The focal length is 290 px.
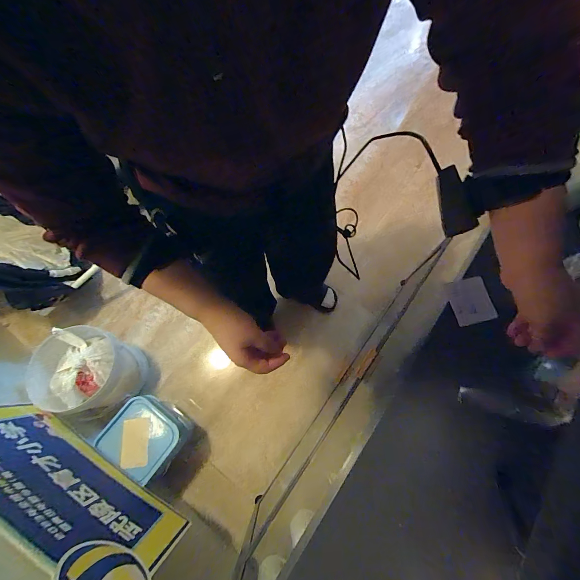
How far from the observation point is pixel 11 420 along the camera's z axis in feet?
2.405

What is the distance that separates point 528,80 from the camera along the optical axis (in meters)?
0.232

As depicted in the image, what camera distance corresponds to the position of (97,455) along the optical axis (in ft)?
2.542

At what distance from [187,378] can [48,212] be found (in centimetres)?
95.0

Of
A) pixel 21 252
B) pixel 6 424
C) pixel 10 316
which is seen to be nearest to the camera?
pixel 6 424

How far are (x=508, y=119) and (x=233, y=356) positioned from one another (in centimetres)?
36.2

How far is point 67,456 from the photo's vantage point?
73.5cm

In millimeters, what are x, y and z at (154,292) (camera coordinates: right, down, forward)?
(-159, 2, 340)

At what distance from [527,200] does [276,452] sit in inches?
42.89

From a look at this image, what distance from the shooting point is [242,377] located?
1.187 metres

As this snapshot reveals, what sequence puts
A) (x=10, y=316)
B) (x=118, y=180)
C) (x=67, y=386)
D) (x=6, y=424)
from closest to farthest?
1. (x=118, y=180)
2. (x=6, y=424)
3. (x=67, y=386)
4. (x=10, y=316)

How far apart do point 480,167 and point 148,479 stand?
1.047 m

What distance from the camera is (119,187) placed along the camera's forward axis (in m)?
0.324

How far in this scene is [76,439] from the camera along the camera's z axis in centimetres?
78.5

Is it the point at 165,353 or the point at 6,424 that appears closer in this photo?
the point at 6,424

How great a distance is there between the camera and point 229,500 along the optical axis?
3.231 feet

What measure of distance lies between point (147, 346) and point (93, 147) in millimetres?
969

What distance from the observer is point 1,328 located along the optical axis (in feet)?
3.527

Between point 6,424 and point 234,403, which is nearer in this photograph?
point 6,424

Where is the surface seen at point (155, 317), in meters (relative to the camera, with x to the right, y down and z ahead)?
(-0.545, 0.113, 1.179)

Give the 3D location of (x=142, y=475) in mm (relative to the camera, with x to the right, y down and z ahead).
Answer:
(-421, 530, 830)

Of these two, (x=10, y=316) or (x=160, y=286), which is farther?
(x=10, y=316)

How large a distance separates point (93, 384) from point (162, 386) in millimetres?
238
